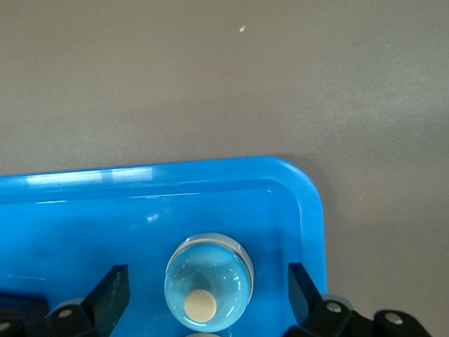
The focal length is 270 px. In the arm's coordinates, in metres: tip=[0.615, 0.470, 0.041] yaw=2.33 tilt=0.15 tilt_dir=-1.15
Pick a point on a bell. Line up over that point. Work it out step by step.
Bell: pixel (208, 283)
Spot straight below the gripper: (210, 263)
Error right in the image ~ -0.001 m
Error up in the image ~ -0.011 m
Image right, in the arm's axes = (cos(yaw), sin(yaw)) = (cos(2.33), sin(2.33)) = (-0.688, 0.725)
Image up, in the arm's axes = (-sin(yaw), cos(yaw)) = (-0.725, -0.688)
Move = error right * image right + error up * image up = -0.001 * (-0.688, 0.725) + (-0.011) * (-0.725, -0.688) = (0.009, 0.007) m
Goal = tip + move = (0.615, 0.470) + (0.009, 0.007) = (0.624, 0.477) m
Distance to move = sqrt(0.009**2 + 0.007**2) = 0.011 m
Lined up before moving (within 0.02 m)? 0.011 < 0.02, so yes
